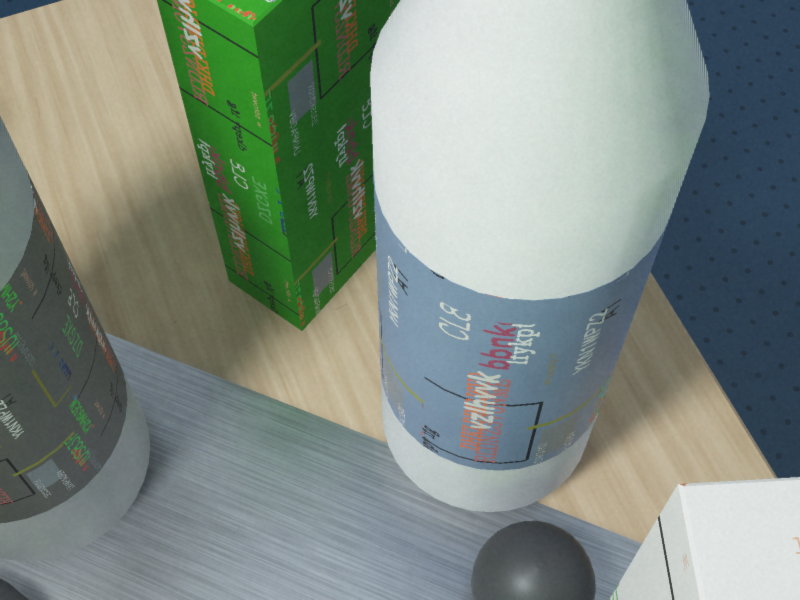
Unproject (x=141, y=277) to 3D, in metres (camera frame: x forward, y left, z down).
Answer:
(0.450, 0.102, -0.009)

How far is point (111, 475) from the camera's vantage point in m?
0.375

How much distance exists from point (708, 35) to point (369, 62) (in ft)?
3.415

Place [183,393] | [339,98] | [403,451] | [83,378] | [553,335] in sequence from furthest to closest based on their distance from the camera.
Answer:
[183,393]
[403,451]
[339,98]
[83,378]
[553,335]

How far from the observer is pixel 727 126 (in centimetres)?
124.3

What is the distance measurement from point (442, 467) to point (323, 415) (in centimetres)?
6.4

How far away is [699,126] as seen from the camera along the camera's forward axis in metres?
0.248

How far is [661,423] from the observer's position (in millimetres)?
419

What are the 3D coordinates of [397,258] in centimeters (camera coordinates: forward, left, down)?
(28.6, 0.1, -1.0)

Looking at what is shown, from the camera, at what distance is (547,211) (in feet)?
0.779

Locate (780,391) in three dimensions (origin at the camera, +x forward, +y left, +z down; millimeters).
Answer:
(1085, -362, 87)

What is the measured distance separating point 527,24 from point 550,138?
2.4 centimetres

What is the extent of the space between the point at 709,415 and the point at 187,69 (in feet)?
0.739

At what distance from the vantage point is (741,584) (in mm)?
197

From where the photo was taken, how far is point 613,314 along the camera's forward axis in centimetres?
29.2

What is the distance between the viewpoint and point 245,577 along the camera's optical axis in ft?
1.273

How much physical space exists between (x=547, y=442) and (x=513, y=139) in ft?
0.480

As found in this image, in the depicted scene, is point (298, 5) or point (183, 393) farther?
point (183, 393)

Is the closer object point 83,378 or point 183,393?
point 83,378

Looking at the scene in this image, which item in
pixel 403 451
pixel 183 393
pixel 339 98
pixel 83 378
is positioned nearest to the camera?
pixel 83 378

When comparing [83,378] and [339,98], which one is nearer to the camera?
[83,378]

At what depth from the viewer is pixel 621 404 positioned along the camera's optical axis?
0.423 metres

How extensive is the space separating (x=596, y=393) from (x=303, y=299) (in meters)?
0.126
